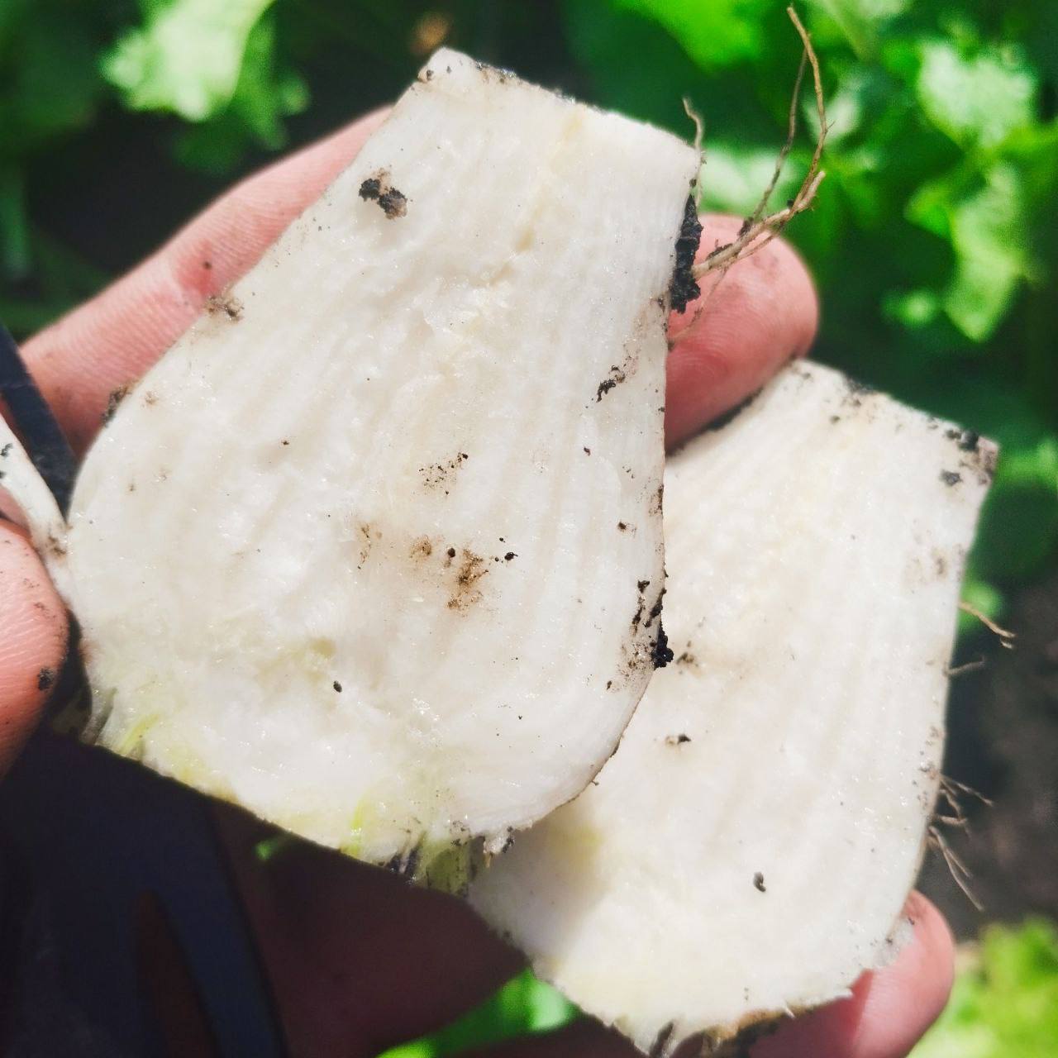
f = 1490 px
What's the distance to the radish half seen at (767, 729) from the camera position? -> 6.6 inches
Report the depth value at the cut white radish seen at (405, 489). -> 6.0 inches
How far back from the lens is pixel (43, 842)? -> 6.2 inches
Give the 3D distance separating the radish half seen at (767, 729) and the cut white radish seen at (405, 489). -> 2.0 inches
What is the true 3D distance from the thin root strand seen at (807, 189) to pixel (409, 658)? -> 2.6 inches
